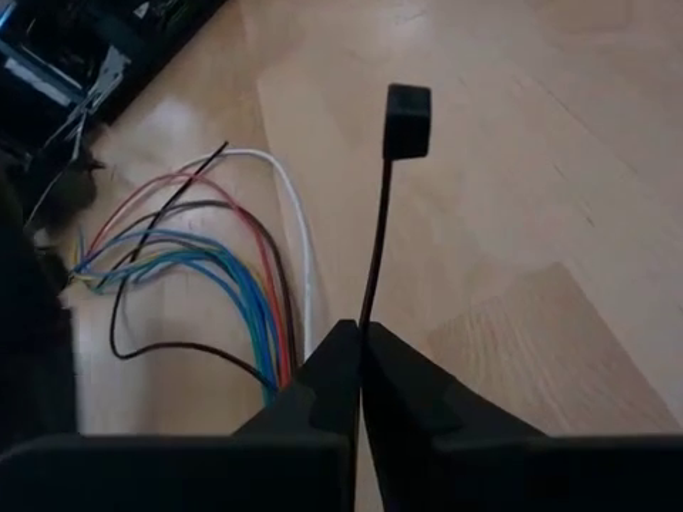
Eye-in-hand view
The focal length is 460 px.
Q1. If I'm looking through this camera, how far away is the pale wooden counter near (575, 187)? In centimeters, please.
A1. around 12.0 cm

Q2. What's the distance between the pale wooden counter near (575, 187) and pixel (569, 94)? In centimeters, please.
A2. around 3.1 cm

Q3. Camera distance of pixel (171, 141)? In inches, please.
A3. around 12.4 in

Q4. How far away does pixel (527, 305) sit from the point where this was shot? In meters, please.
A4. around 0.114 m

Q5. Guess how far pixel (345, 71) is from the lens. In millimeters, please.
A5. around 214 mm

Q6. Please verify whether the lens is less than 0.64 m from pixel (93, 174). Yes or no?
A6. yes

